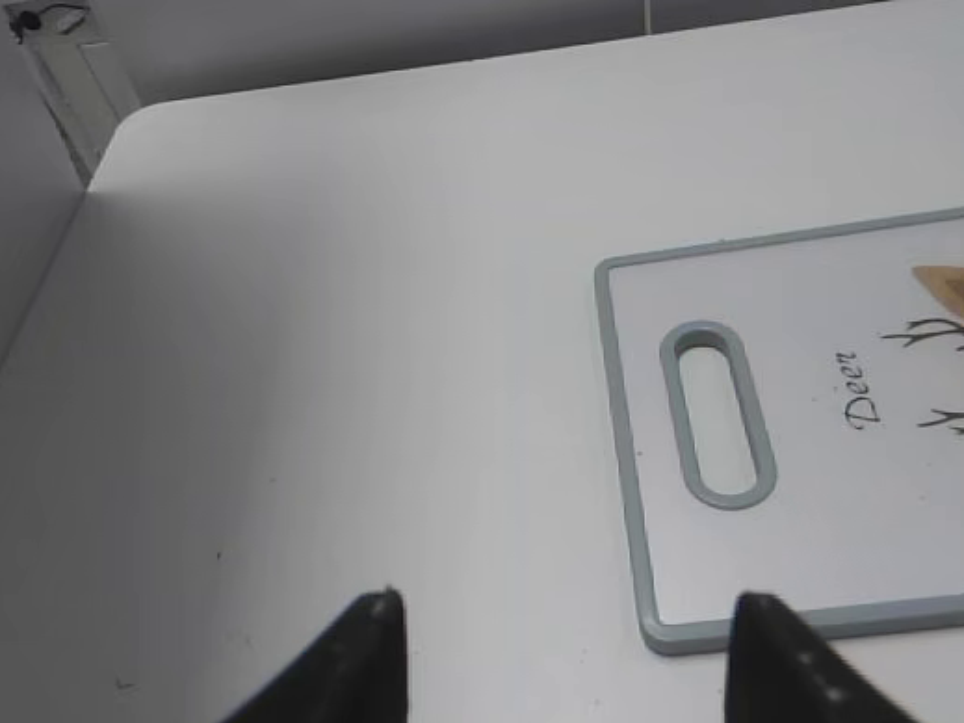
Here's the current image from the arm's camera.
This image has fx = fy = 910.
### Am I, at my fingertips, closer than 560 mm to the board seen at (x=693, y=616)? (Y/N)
Y

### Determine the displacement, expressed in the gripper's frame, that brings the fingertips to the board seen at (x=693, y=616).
54 mm to the right, 124 mm down, 204 mm forward

